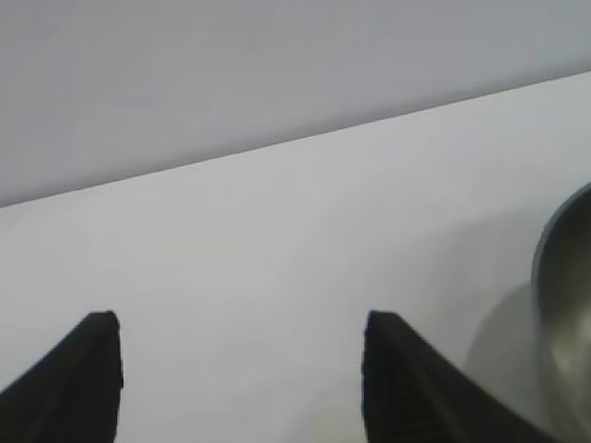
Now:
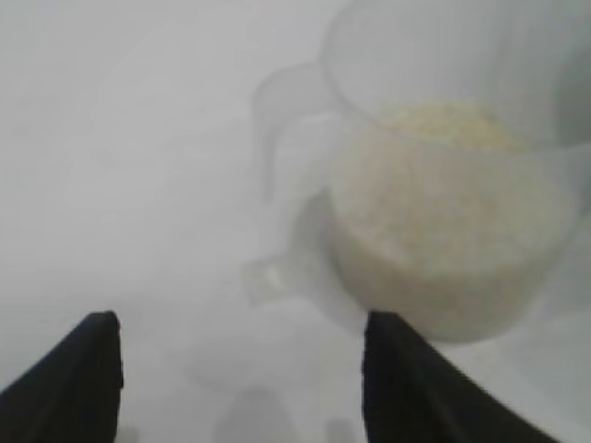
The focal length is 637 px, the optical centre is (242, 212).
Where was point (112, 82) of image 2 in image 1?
hidden
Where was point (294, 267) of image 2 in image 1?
out of view
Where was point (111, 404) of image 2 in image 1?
on the gripper
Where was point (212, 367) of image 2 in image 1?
out of view
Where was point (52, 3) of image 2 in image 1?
[57, 256]
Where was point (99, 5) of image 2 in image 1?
[97, 260]
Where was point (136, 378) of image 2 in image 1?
out of view
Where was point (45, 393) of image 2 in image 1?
on the gripper
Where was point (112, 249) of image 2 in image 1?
out of view
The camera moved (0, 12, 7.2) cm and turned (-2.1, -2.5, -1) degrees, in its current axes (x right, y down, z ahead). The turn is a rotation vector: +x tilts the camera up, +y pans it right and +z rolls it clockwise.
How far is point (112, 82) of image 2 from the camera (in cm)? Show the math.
In image 1: hidden, so can't triangulate
Depth by eye ≈ 28.7 cm
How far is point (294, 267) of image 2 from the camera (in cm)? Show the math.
In image 1: out of view, so can't triangulate
Depth by eye ≈ 21.3 cm
